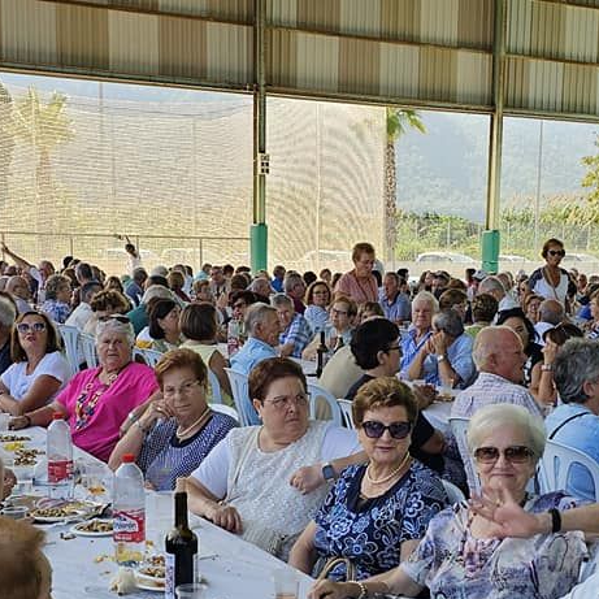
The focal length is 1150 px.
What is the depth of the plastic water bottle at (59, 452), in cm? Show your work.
Edge pixels: (60, 419), (59, 485)
True size ≈ 24.4 cm
Size in the image = √((60 - 59)² + (485 - 419)²) = 66 px
Depth = focal length · true size / size in the image = 1150 · 24.4 / 66 = 425.2 cm
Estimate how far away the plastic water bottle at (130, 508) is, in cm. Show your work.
Edge pixels: (128, 461), (128, 567)
True size ≈ 31.1 cm
Size in the image = 567 - 461 = 106 px
Depth = focal length · true size / size in the image = 1150 · 31.1 / 106 = 337.4 cm
